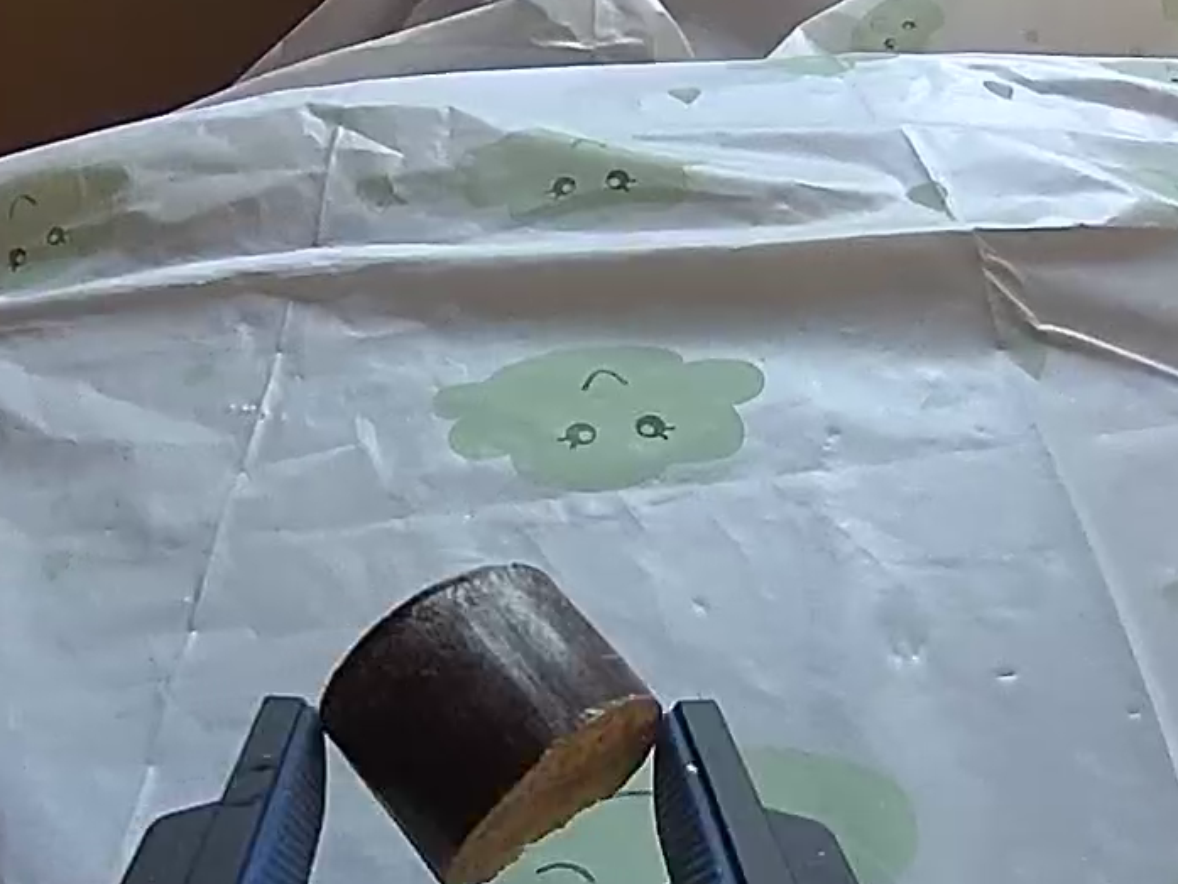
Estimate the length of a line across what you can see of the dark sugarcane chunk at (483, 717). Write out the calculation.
Actual size ≈ 3.1 cm
Edge pixels: (377, 800), (597, 629)
Size in pixels = sqrt((597 - 377)^2 + (800 - 629)^2) = 279 px
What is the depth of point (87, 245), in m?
0.286
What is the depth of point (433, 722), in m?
0.106
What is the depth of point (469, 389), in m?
0.225
